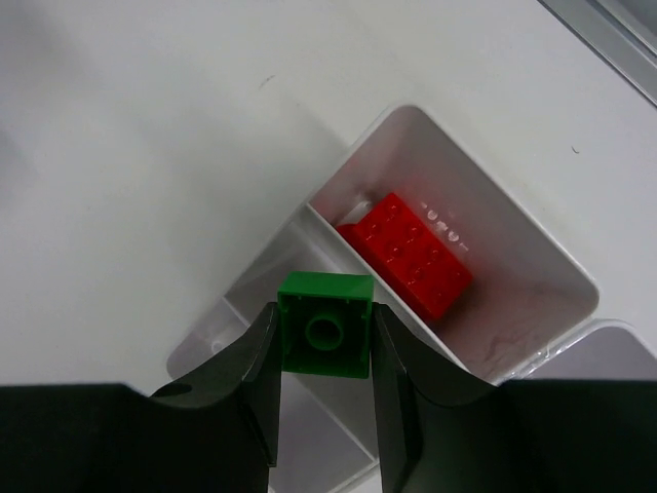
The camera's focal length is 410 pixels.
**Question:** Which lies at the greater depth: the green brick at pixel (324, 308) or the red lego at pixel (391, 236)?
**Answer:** The red lego is deeper.

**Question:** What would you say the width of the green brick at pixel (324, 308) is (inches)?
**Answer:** 1in wide.

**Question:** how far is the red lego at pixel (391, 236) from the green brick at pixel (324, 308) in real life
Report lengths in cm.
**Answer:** ~9cm

